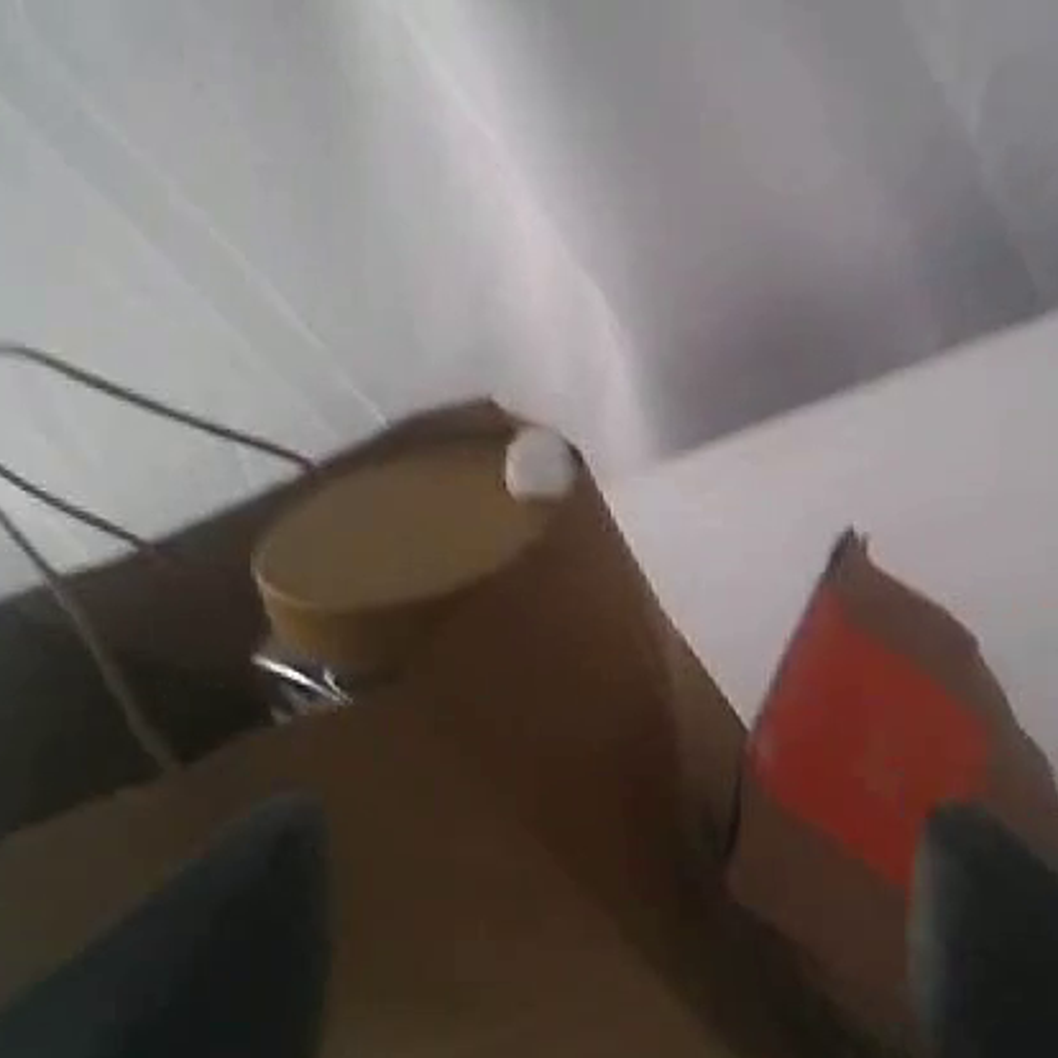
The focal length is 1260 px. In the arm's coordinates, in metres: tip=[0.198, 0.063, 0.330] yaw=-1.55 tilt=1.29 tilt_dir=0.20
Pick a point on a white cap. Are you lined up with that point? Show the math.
White cap: pixel (537, 461)
Where the gripper would land if lowered straight down: below the image
Error right in the image: about -0.069 m
Error up in the image: about 0.211 m
Image right, in the arm's axes = (cos(yaw), sin(yaw)) = (cos(-1.55), sin(-1.55)) = (0.021, -1.000)
Image up, in the arm's axes = (-sin(yaw), cos(yaw)) = (1.000, 0.021)
Move = error right * image right + error up * image up = -0.069 * (0.021, -1.000) + 0.211 * (1.000, 0.021) = (0.210, 0.073) m
New position = tip + move = (0.198, 0.063) + (0.210, 0.073) = (0.408, 0.136) m
Length of the move = sqrt(0.210^2 + 0.073^2) = 0.222 m
Lined up (within 0.02 m)? 0.222 >= 0.02, so no
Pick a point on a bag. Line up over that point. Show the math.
Bag: pixel (468, 1026)
Where the gripper would land if lowered straight down: below the image
Error right in the image: about -0.163 m
Error up in the image: about 0.129 m
Image right, in the arm's axes = (cos(yaw), sin(yaw)) = (cos(-1.55), sin(-1.55)) = (0.021, -1.000)
Image up, in the arm's axes = (-sin(yaw), cos(yaw)) = (1.000, 0.021)
Move = error right * image right + error up * image up = -0.163 * (0.021, -1.000) + 0.129 * (1.000, 0.021) = (0.126, 0.166) m
New position = tip + move = (0.198, 0.063) + (0.126, 0.166) = (0.324, 0.229) m
Length of the move = sqrt(0.126^2 + 0.166^2) = 0.208 m
Lined up before moving (within 0.02 m)? 0.208 >= 0.02, so no
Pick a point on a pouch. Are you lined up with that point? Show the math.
Pouch: pixel (900, 742)
Where the gripper would land if lowered straight down: below the image
Error right in the image: about -0.024 m
Error up in the image: about 0.196 m
Image right, in the arm's axes = (cos(yaw), sin(yaw)) = (cos(-1.55), sin(-1.55)) = (0.021, -1.000)
Image up, in the arm's axes = (-sin(yaw), cos(yaw)) = (1.000, 0.021)
Move = error right * image right + error up * image up = -0.024 * (0.021, -1.000) + 0.196 * (1.000, 0.021) = (0.195, 0.028) m
New position = tip + move = (0.198, 0.063) + (0.195, 0.028) = (0.393, 0.091) m
Length of the move = sqrt(0.195^2 + 0.028^2) = 0.197 m
Lined up (within 0.02 m)? 0.197 >= 0.02, so no
